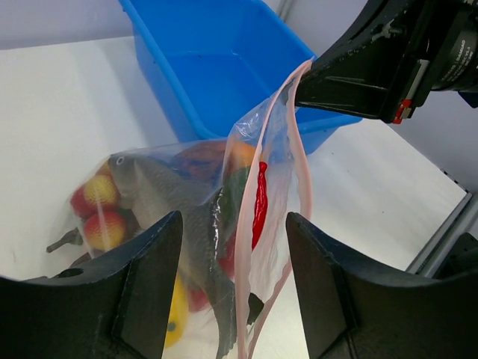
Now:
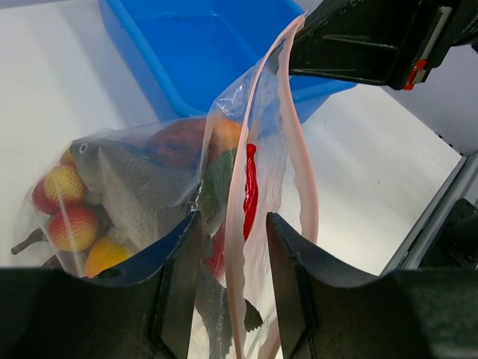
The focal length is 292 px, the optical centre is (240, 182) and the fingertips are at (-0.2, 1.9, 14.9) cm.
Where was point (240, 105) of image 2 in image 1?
[256, 129]
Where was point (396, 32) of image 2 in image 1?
[386, 77]
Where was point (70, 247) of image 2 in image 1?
[103, 245]
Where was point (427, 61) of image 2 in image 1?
[411, 101]
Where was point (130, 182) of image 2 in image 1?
[159, 190]
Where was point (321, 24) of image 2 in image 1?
[324, 67]
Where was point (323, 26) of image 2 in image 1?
[326, 69]
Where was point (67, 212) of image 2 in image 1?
[103, 213]
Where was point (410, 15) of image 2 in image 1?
[395, 63]
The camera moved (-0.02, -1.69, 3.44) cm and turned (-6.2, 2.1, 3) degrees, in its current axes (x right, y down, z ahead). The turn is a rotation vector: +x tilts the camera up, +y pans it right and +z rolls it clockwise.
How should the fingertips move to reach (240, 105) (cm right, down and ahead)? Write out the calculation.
Match in image 1: (256, 129)
Lens distortion: small, but the point shifts too little to triangulate reliably
Depth by eye ≈ 17.4 cm
Right of the camera = (x - centre x) · depth / focal length = (240 - 240) · 17.4 / 292 = 0.0 cm
Down from the camera = (y - centre y) · depth / focal length = (105 - 182) · 17.4 / 292 = -4.6 cm
From the fingertips = (right, down, depth) - fingertips = (0.0, -4.6, 17.4) - (-0.2, 1.9, 14.9) = (0.2, -6.5, 2.5) cm
Would closing now pinch that exact spot? no
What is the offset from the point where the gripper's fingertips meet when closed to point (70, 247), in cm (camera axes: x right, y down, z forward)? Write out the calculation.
Match in image 1: (103, 245)
Lens distortion: small
Without the rotation = (103, 245) rotated by (6.2, -2.1, -3) degrees = (95, 221)
Disparity in y = 221 - 247 = -26 px
Pixels from centre = 221 - 182 = 39 px
Depth = (focal length · move down - pixels from centre · move ahead) / disparity = (292 · (-1.69) - 39 · 3.44) / (-26) = (-493.48 - 134.16) / (-26) = -627.64 / (-26) = 24.1 cm
Right of the camera ≈ -14.2 cm
Down from the camera ≈ 5.5 cm
From the fingertips = (right, down, depth) - fingertips = (-14.2, 5.5, 24.1) - (-0.2, 1.9, 14.9) = (-14.0, 3.6, 9.2) cm
Would closing now pinch that exact spot? no
